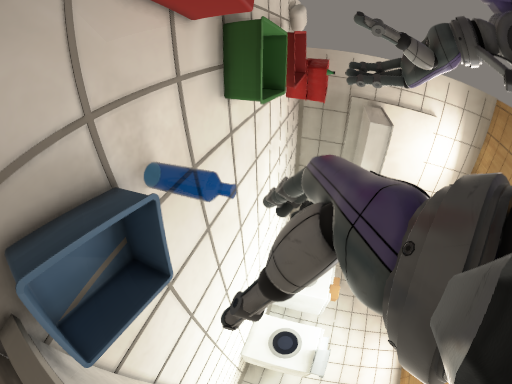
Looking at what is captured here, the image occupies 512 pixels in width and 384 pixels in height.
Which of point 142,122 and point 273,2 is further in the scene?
point 273,2

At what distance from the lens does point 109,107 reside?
0.361 metres

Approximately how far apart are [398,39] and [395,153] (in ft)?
8.875

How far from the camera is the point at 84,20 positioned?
23.0cm

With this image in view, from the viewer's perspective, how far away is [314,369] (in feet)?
6.171

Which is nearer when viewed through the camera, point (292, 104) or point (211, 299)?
point (211, 299)

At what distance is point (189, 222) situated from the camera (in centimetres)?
76.4

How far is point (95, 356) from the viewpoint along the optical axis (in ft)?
0.814

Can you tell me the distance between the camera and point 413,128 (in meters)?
2.078

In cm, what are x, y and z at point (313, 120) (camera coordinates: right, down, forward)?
(70.9, -88.2, 257.7)

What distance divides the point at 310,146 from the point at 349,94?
33.93 inches

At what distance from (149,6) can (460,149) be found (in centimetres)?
331.2

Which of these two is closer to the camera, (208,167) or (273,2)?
(208,167)

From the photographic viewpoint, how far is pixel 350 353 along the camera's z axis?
2.704 meters

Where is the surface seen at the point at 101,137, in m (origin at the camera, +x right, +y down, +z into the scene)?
(-0.314, -0.111, 0.365)

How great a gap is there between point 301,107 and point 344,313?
3.429 metres

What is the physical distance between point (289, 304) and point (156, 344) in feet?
9.277

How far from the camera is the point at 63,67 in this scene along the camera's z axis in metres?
0.235

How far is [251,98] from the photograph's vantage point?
77.6 centimetres

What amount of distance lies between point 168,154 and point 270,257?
565 mm

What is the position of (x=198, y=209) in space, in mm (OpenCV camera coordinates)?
(-215, 66, 810)

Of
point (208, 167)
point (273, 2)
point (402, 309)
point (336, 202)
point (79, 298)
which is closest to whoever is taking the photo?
point (402, 309)

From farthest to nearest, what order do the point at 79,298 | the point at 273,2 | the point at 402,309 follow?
the point at 273,2 > the point at 79,298 > the point at 402,309
